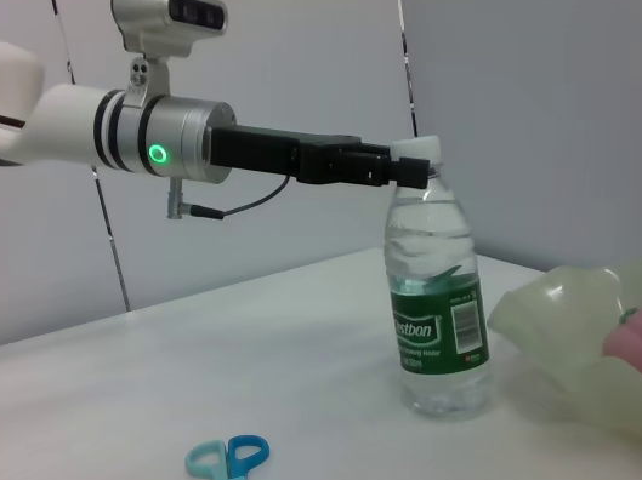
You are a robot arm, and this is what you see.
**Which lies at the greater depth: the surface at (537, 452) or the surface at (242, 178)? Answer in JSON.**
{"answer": "surface at (242, 178)"}

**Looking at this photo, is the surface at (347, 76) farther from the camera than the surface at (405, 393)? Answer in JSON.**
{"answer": true}

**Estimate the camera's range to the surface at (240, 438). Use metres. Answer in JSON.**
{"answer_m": 0.490}

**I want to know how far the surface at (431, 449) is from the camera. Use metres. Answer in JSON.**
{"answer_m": 0.449}

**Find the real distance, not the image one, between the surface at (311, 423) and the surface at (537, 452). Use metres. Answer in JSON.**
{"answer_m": 0.155}

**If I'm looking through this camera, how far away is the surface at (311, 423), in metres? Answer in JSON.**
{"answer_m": 0.509}

